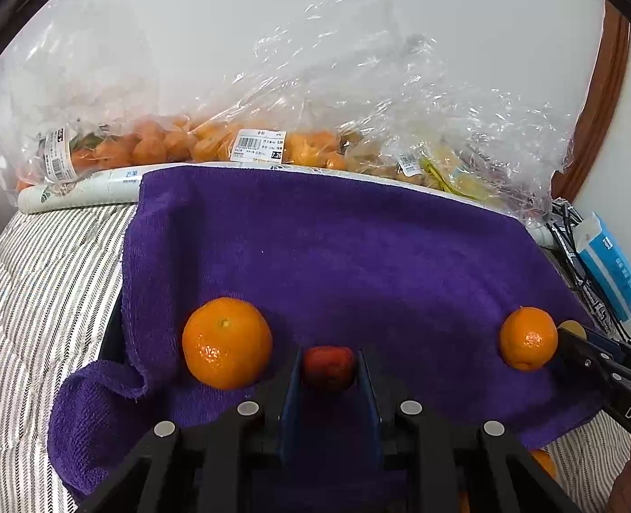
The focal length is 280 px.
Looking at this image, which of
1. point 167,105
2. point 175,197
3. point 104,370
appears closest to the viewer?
point 104,370

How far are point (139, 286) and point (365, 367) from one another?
109 mm

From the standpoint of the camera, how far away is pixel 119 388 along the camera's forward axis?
76 millimetres

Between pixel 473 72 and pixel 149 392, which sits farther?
pixel 473 72

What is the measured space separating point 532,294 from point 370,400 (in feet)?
0.733

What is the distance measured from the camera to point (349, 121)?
28.6 centimetres

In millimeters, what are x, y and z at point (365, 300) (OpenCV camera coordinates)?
(31, 27, 168)

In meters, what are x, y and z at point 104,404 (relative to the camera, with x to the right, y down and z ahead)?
(-0.080, 0.052, 0.069)

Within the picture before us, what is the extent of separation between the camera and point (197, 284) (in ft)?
0.500

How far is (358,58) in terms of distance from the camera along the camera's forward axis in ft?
0.835

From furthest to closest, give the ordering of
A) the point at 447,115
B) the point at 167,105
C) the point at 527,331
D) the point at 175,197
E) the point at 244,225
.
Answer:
the point at 447,115, the point at 167,105, the point at 244,225, the point at 175,197, the point at 527,331

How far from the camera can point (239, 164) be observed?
0.712ft

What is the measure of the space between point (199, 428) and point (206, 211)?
0.490 feet

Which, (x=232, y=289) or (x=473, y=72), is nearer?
(x=232, y=289)

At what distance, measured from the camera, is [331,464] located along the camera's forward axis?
95 mm

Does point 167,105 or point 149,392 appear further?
point 167,105

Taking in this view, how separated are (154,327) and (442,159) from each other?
0.291m

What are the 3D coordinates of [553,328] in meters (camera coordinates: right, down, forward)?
(0.153, 0.042, 0.125)

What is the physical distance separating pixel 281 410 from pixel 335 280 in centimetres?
10.9

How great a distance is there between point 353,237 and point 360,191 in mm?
39

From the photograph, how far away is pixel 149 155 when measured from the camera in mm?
238

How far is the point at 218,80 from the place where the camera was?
24.3 cm

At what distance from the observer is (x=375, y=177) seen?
0.241m
